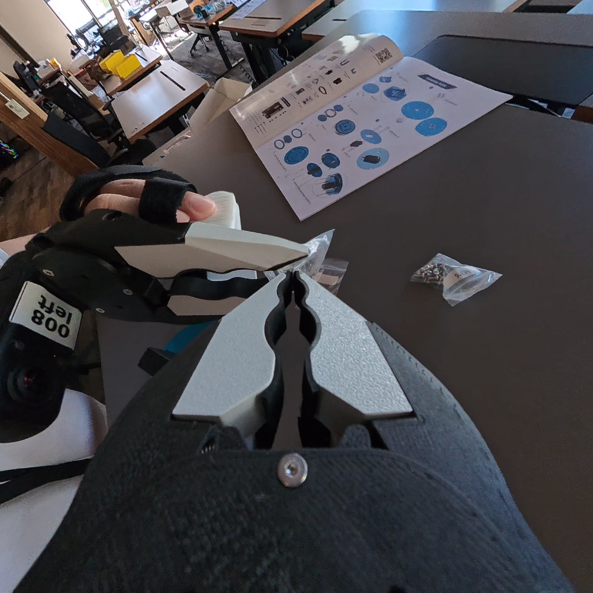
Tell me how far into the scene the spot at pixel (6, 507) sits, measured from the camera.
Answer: 7.8 in
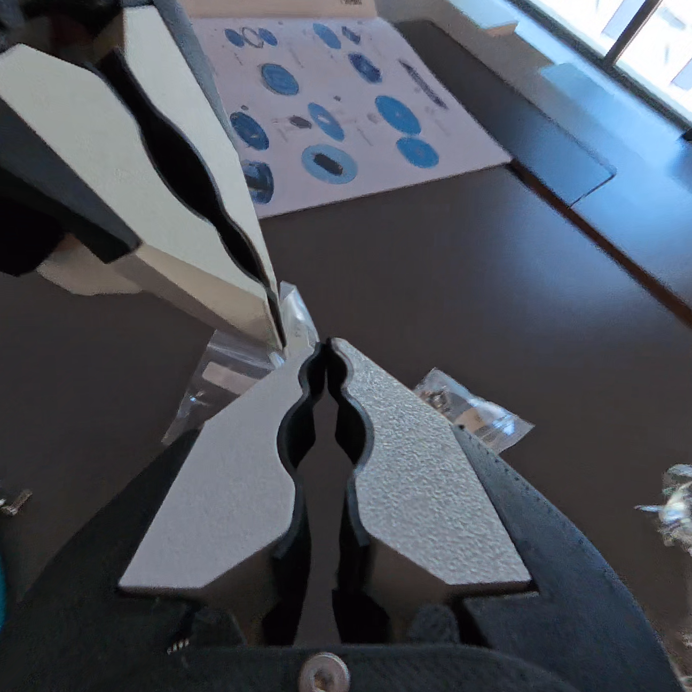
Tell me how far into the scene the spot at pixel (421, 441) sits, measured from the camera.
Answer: 3.6 in
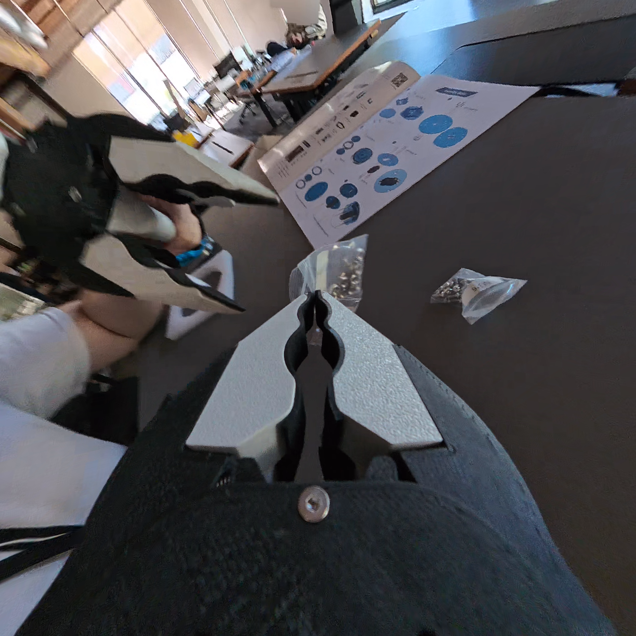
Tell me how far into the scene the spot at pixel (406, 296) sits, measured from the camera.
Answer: 9.2 in
